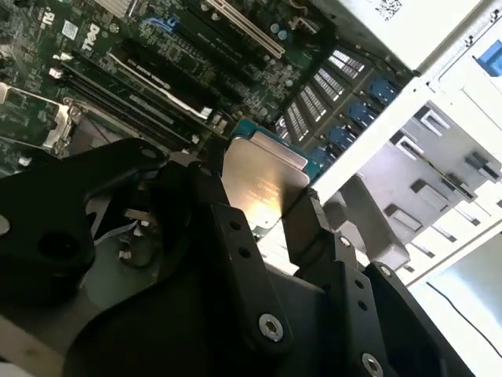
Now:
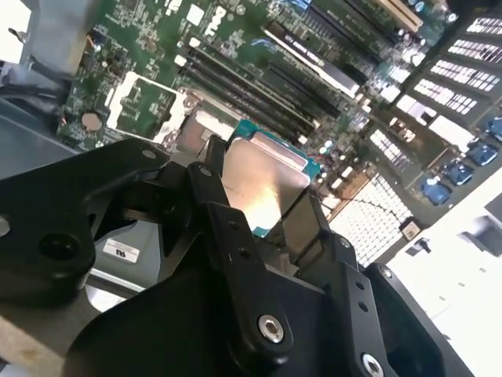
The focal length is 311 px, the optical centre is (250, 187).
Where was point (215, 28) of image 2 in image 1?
[91, 44]
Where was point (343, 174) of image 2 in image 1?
hidden
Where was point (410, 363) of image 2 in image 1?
on the gripper
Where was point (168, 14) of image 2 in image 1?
[43, 27]
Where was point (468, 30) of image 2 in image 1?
[329, 60]
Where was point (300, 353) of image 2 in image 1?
on the gripper
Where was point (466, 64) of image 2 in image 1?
[317, 93]
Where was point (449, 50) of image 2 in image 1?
[314, 77]
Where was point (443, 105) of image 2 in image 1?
[294, 130]
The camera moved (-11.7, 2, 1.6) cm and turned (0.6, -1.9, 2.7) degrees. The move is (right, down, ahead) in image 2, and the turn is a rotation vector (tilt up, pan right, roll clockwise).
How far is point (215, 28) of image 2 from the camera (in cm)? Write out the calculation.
In image 1: (91, 44)
Lens distortion: small
With the camera's turn undone = (91, 44) rotated by (-0.6, 1.9, -2.7) degrees = (98, 57)
Parallax in x = 98 - 215 = -117 px
Pixels from centre = 98 - 250 = -152 px
Depth = (focal length × move right - pixels from centre × move ahead) / parallax = (311 × (-11.7) - (-152) × 1.6) / (-117) = (-3638.7 - (-243.2)) / (-117) = -3395.5 / (-117) = 29.0 cm
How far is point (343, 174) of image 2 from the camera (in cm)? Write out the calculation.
In image 1: hidden, so can't triangulate
Estimated depth ≈ 34.9 cm
